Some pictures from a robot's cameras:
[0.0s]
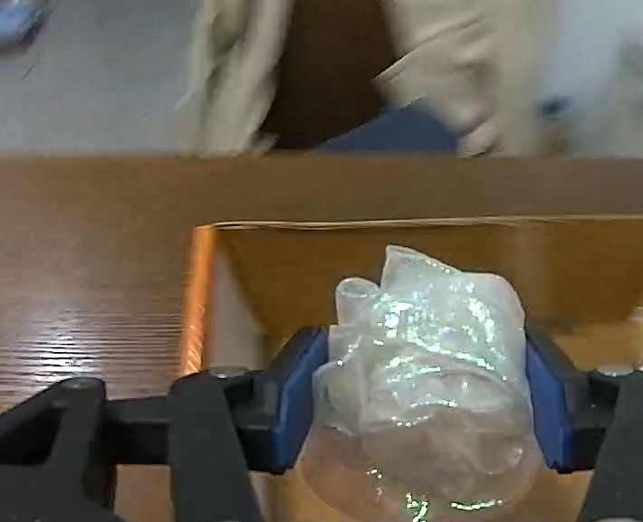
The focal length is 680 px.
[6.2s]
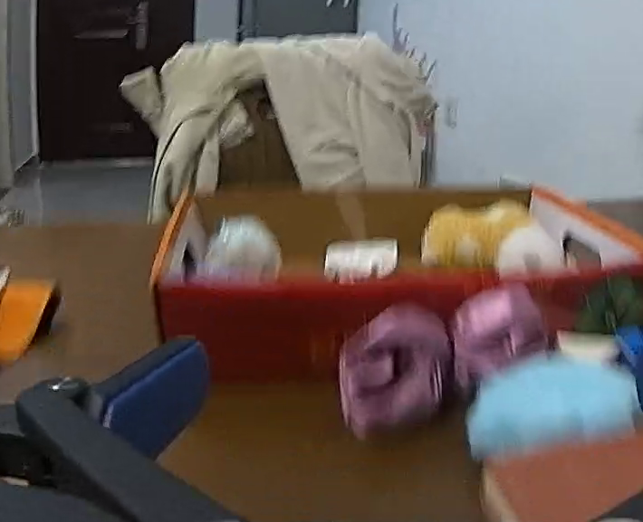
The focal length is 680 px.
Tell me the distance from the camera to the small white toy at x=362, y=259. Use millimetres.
587 mm from the camera.

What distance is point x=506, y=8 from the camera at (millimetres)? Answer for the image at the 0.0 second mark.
It's 866 mm away.

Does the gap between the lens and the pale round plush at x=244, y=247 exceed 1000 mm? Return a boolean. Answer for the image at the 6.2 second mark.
false

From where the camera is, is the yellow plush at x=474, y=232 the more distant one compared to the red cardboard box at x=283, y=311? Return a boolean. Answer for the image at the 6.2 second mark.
true

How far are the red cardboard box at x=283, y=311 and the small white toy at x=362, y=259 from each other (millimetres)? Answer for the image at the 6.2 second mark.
They're about 210 mm apart.

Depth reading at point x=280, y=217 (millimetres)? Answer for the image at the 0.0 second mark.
409 mm, roughly.

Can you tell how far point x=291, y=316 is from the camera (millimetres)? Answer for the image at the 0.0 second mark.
322 mm or so.

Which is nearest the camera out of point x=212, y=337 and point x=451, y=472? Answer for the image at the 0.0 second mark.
Point x=451, y=472 is nearer.

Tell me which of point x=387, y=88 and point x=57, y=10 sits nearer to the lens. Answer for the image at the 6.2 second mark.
Looks like point x=387, y=88.

